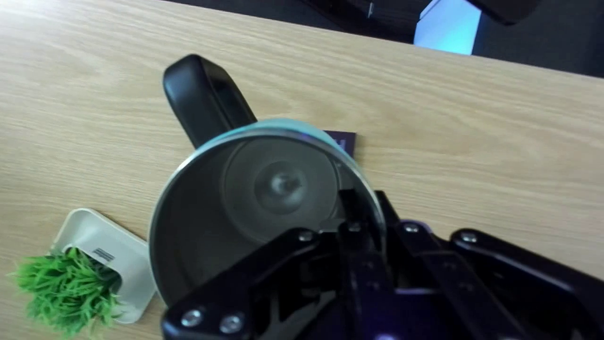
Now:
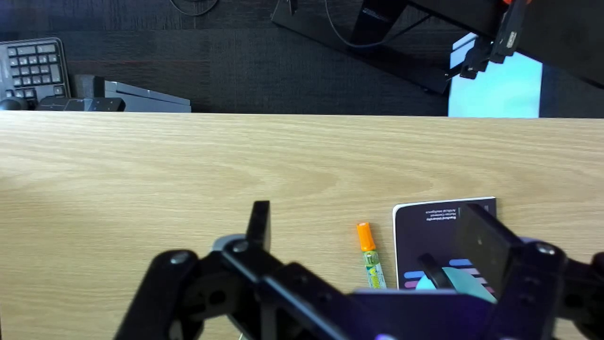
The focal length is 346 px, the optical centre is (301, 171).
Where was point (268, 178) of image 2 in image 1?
[102, 69]
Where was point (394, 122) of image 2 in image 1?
[255, 24]
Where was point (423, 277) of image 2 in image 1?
hidden
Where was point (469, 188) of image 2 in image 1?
[331, 118]
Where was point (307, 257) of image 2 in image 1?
[140, 171]
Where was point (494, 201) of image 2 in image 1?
[354, 137]
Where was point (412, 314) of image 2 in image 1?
on the gripper
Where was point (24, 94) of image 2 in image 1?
out of view
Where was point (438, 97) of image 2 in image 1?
hidden
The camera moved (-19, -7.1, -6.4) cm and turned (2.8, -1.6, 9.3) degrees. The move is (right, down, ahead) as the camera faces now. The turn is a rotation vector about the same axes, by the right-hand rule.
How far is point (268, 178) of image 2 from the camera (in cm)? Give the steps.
Same point in image 1: (102, 69)
Lens distortion: small
Corrected for the turn = (102, 69) rotated by (-2.8, 1.6, -9.3) degrees = (105, 120)
Shift in x = 105 - 268 = -163 px
Pixels from centre = 105 - 301 = -196 px
Depth = (focal length × move right - pixels from centre × move ahead) / shift = (346 × (-19) - (-196) × (-6.4)) / (-163) = (-6574 - 1254.4) / (-163) = -7828.4 / (-163) = 48.0 cm
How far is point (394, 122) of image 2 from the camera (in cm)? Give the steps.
Same point in image 1: (255, 24)
Lens distortion: small
Corrected for the turn = (255, 24) rotated by (-2.8, 1.6, -9.3) degrees = (244, 52)
Shift in x = 244 - 394 = -150 px
Pixels from centre = 244 - 301 = -57 px
Depth = (focal length × move right - pixels from centre × move ahead) / shift = (346 × (-19) - (-57) × (-6.4)) / (-150) = (-6574 - 364.8) / (-150) = -6938.8 / (-150) = 46.3 cm
